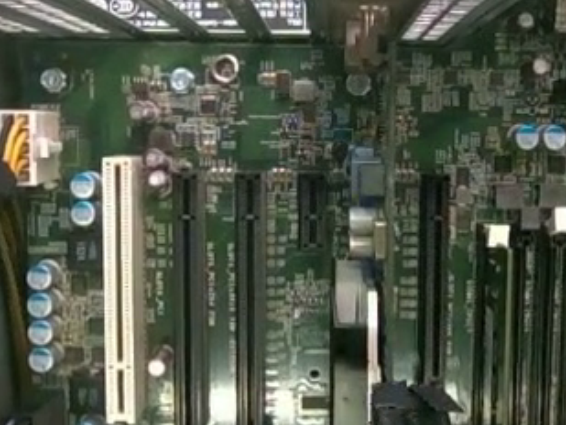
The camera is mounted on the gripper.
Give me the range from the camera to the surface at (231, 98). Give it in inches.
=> 9.5
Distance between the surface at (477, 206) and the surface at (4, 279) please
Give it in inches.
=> 6.2
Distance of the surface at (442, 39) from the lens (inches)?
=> 8.8
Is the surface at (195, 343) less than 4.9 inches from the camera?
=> no
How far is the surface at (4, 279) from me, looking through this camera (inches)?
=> 9.8
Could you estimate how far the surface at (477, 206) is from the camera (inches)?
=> 9.5
